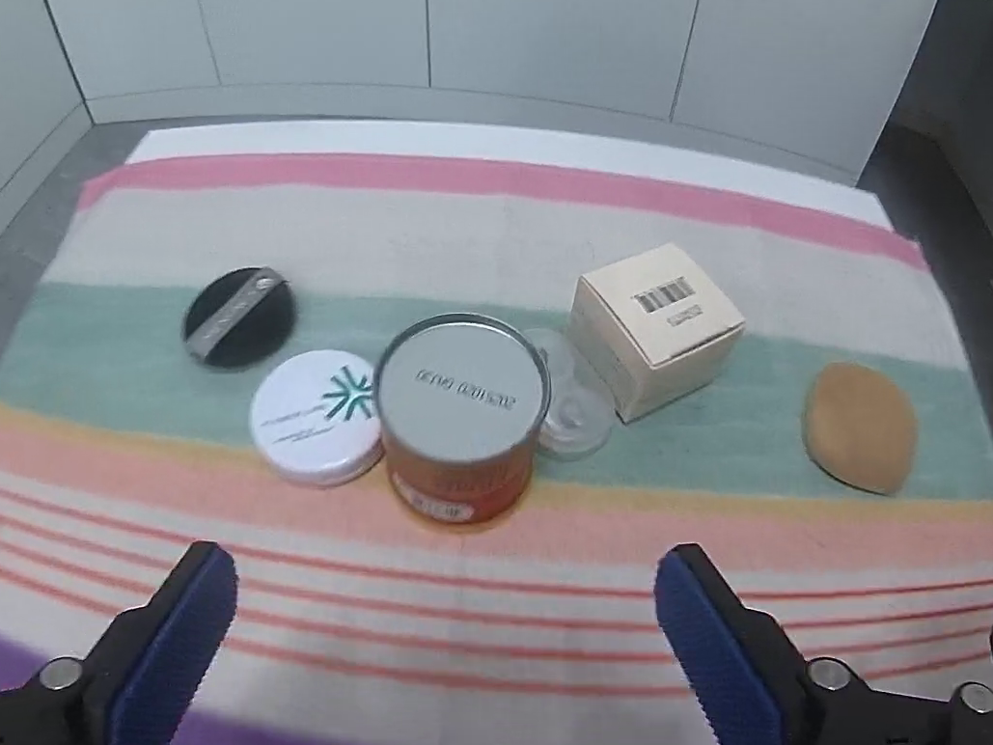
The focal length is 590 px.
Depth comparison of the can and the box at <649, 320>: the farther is the box.
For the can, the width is 5.0 cm.
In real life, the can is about 7.3 cm long.
